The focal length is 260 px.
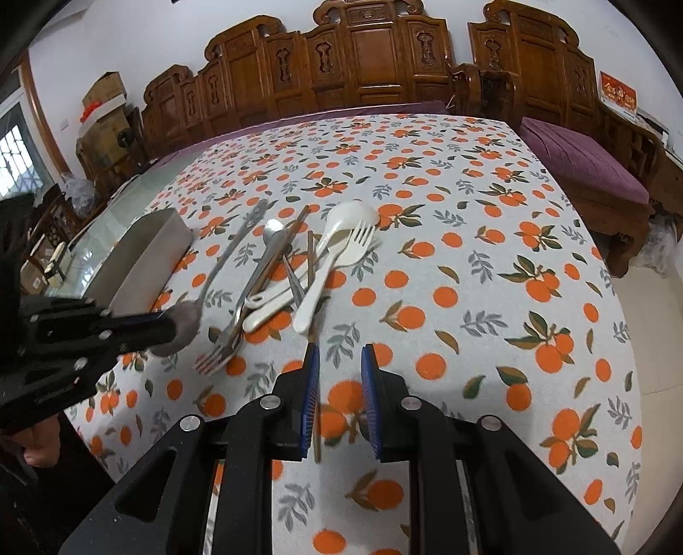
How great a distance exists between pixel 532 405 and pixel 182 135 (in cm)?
204.3

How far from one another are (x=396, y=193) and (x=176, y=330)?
0.276 meters

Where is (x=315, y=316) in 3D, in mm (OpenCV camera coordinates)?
(-20, 23, 215)

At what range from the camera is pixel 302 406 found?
3.08 inches

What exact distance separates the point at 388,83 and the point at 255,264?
1.157 meters

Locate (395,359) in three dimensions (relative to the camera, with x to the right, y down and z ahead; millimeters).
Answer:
(39, 51, 179)

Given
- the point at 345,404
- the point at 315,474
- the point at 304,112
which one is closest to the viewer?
the point at 315,474

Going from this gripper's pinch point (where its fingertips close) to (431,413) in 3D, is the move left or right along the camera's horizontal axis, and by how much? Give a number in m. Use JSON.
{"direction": "right", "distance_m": 0.028}

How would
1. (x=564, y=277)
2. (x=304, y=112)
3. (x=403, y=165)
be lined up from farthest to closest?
(x=304, y=112)
(x=403, y=165)
(x=564, y=277)

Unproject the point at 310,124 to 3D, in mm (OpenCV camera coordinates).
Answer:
(-76, -424, 582)

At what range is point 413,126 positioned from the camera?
18.20 inches

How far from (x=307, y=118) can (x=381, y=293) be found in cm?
113.4

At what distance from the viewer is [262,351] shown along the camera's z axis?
20.4 cm

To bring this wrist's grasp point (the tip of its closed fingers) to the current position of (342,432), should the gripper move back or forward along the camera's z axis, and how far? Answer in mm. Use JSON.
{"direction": "forward", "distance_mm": 25}

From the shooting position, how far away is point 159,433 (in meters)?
0.164

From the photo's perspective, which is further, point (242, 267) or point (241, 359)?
point (242, 267)

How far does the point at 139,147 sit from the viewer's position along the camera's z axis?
1.355 metres

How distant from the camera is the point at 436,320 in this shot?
0.192 m

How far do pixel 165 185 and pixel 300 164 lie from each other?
44.2 centimetres

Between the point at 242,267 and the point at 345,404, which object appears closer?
the point at 345,404

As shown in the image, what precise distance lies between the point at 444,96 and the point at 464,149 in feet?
2.786

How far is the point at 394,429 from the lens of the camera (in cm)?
7.2

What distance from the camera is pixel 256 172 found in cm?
43.3

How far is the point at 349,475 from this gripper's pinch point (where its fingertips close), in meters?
0.081

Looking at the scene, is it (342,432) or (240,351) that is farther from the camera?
(240,351)

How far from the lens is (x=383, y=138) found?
0.430 meters

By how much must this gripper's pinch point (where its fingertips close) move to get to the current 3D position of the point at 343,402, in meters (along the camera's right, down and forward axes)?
(0.001, 0.041, 0.038)
